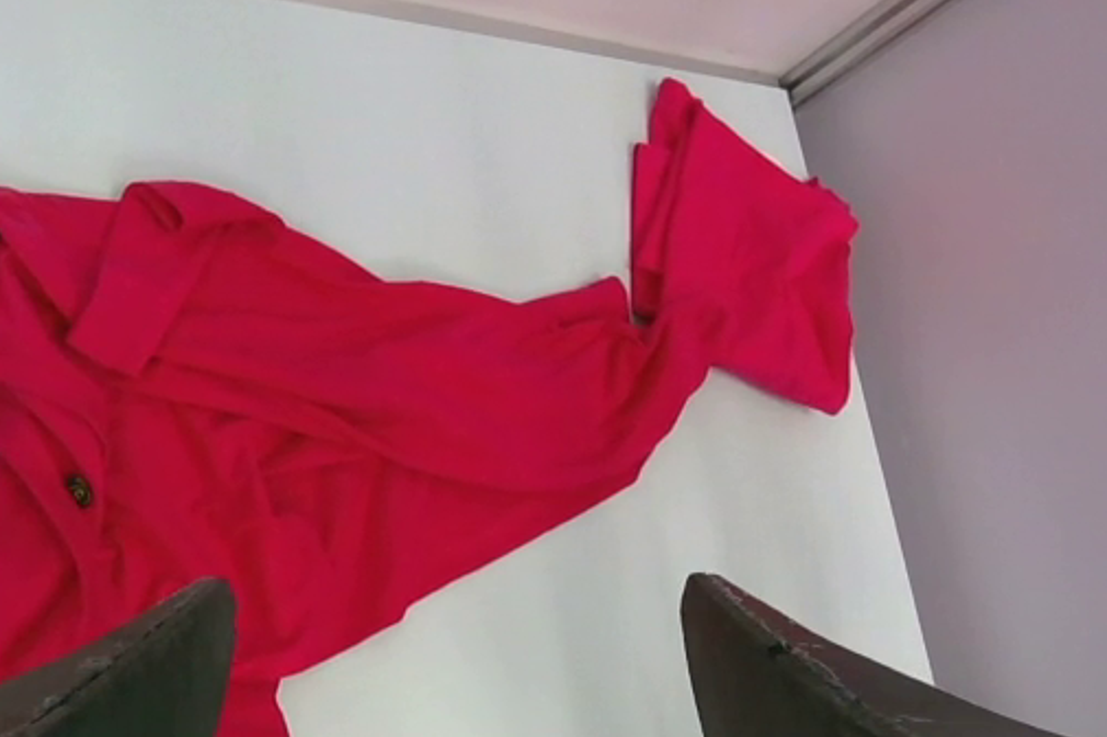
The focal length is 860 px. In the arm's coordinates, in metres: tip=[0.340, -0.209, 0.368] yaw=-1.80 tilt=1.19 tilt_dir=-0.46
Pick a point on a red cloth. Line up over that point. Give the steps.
Red cloth: at (202, 398)
Going straight down, the gripper lands at: (142, 673)
Offset right in the image ≈ 0.018 m
Offset up in the image ≈ 0.153 m
Image right, in the arm's axes = (cos(yaw), sin(yaw)) = (cos(-1.80), sin(-1.80)) = (-0.227, -0.974)
Image up, in the arm's axes = (-sin(yaw), cos(yaw)) = (0.974, -0.227)
Move = offset right · image right + offset up · image up = 0.018 · (-0.227, -0.974) + 0.153 · (0.974, -0.227) = (0.145, -0.052) m
Target = tip + move = (0.340, -0.209) + (0.145, -0.052) = (0.485, -0.261) m
Distance to move = √(0.145² + (-0.052)²) = 0.154 m
Already lined up (within 0.02 m)? 0.154 ≥ 0.02, so no
